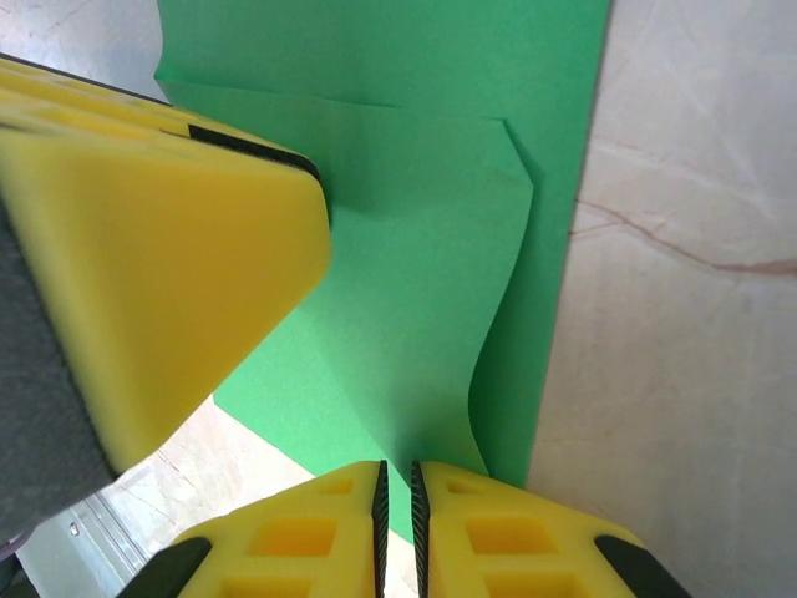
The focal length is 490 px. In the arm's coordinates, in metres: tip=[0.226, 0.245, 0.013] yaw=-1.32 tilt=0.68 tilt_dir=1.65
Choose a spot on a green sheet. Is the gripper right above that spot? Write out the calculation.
Green sheet: at (377, 383)
Spot straight below the gripper: (412, 474)
Error right in the image ≈ -0.008 m
Error up in the image ≈ 0.018 m
Image right, in the arm's axes = (cos(yaw), sin(yaw)) = (cos(-1.32), sin(-1.32)) = (0.248, -0.969)
Image up, in the arm's axes = (-sin(yaw), cos(yaw)) = (0.969, 0.248)
Move = error right × image right + error up × image up = -0.008 × (0.248, -0.969) + 0.018 × (0.969, 0.248) = (0.015, 0.012) m
Target = tip + move = (0.226, 0.245) + (0.015, 0.012) = (0.241, 0.257) m
Distance to move = √(0.015² + 0.012²) = 0.019 m
Lined up (within 0.02 m)? 0.019 < 0.02, so yes
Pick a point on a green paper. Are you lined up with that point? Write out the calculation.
Green paper: at (513, 61)
Spot straight below the gripper: (412, 474)
Error right in the image ≈ 0.017 m
Error up in the image ≈ 0.072 m
Image right, in the arm's axes = (cos(yaw), sin(yaw)) = (cos(-1.32), sin(-1.32)) = (0.248, -0.969)
Image up, in the arm's axes = (-sin(yaw), cos(yaw)) = (0.969, 0.248)
Move = error right × image right + error up × image up = 0.017 × (0.248, -0.969) + 0.072 × (0.969, 0.248) = (0.074, 0.001) m
Target = tip + move = (0.226, 0.245) + (0.074, 0.001) = (0.300, 0.246) m
Distance to move = √(0.074² + 0.001²) = 0.074 m
Lined up (within 0.02 m)? 0.074 ≥ 0.02, so no
